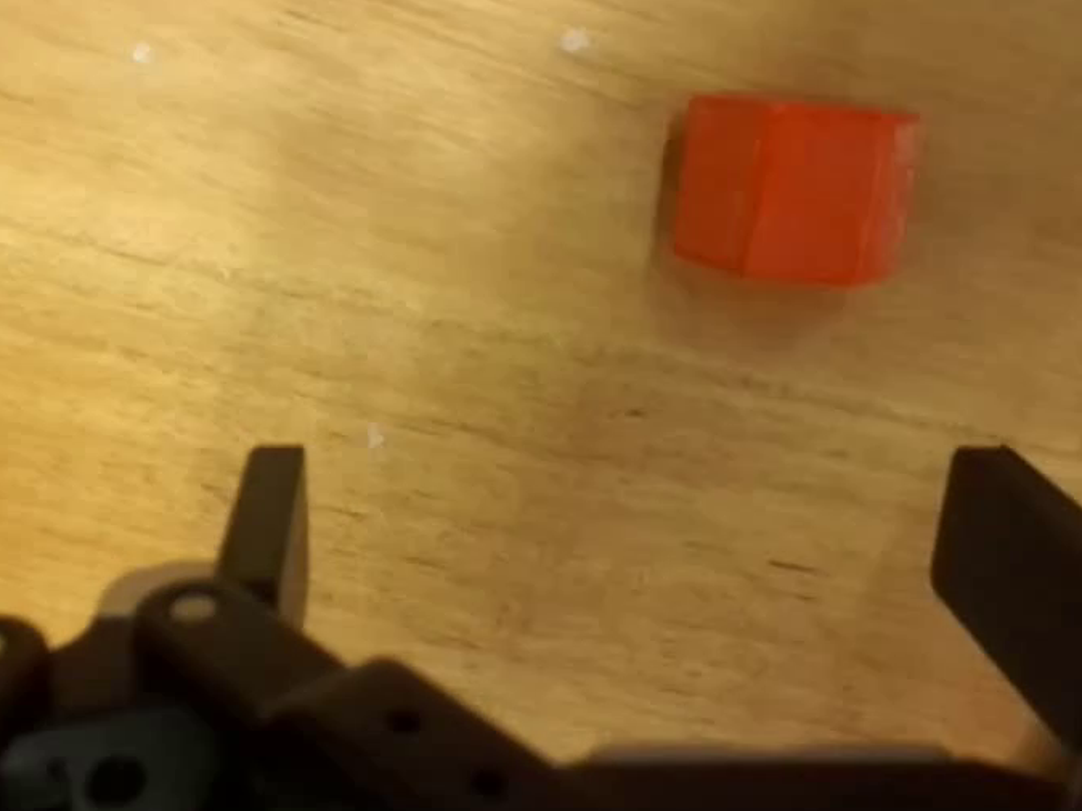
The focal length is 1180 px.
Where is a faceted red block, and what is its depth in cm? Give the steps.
Pixel: (798, 191)
Endpoints: (667, 179), (905, 203)
Span in pixels = √((905 - 667)² + (203 - 179)²) = 239 px
Physical span ≈ 4.0 cm
Depth = focal length × physical span / span in pixels = 1180 × 4.0 / 239 = 19.7 cm
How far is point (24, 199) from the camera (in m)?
0.241
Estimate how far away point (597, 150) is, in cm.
22.7
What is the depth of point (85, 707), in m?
0.109
